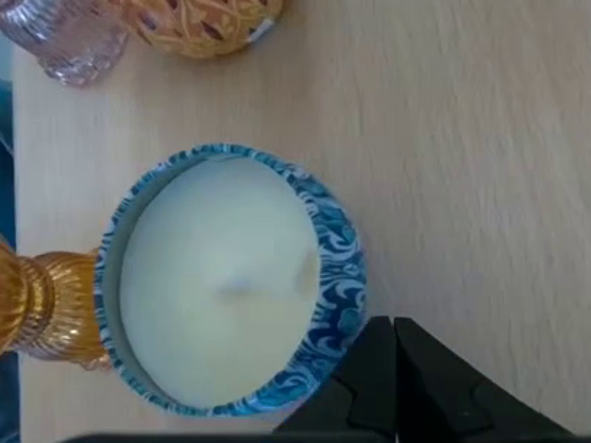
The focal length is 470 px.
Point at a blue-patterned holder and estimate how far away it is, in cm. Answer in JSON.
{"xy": [339, 316], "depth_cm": 9.6}
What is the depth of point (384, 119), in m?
0.13
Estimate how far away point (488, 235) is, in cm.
11.7
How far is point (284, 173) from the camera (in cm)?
10.2
